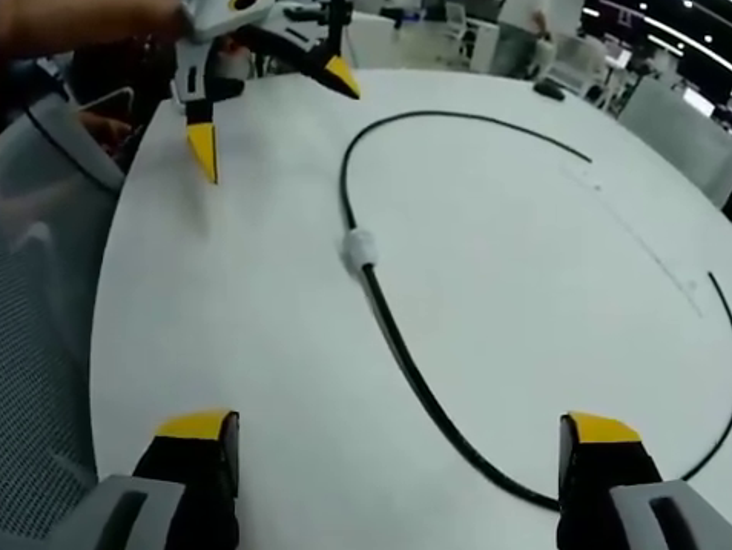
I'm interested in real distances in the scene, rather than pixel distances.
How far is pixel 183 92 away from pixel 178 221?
11.9 cm

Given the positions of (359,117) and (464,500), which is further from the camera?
(359,117)

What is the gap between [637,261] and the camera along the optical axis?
0.281 metres

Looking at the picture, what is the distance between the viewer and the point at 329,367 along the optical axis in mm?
191

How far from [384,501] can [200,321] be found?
161 millimetres

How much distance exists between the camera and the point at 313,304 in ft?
0.722

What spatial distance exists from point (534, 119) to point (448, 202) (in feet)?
1.381

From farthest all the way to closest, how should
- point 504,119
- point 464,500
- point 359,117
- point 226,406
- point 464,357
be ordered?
point 504,119
point 359,117
point 464,357
point 226,406
point 464,500

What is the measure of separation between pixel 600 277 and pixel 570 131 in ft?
1.498

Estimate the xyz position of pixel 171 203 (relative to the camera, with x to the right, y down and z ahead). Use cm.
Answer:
(-19.8, -6.9, 28.0)

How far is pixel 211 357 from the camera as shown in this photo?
18.6 centimetres

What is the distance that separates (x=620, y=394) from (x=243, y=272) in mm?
304

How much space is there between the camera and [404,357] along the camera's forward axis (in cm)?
19.6

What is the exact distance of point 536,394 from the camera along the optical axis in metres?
0.183

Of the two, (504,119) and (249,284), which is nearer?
(249,284)

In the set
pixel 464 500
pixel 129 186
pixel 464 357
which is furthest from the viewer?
pixel 129 186

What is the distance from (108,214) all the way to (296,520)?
0.349 meters

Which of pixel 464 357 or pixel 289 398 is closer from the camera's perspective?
pixel 289 398

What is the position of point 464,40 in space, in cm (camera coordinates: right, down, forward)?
(134.2, -330.6, 356.6)

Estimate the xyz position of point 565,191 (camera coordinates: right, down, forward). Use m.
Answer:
(0.260, -0.108, 0.358)

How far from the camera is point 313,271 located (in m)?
0.239

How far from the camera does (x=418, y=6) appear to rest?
390.4cm

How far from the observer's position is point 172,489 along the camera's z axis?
60mm
